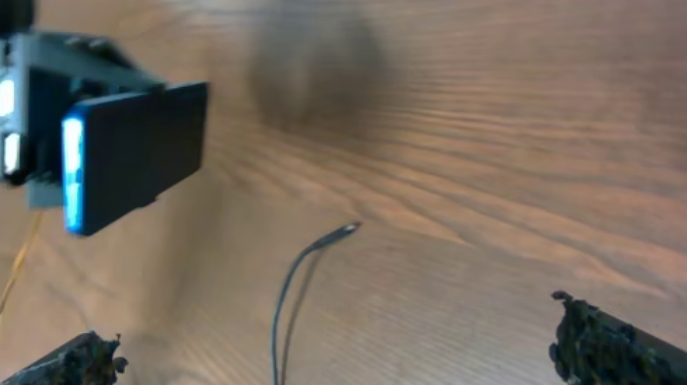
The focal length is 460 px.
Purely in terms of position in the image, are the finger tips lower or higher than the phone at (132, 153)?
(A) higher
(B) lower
B
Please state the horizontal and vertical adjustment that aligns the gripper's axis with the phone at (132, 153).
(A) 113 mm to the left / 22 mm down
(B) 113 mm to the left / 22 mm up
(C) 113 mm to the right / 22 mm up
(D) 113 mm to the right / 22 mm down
A
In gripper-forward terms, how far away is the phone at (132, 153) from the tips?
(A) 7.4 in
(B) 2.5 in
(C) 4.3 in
A
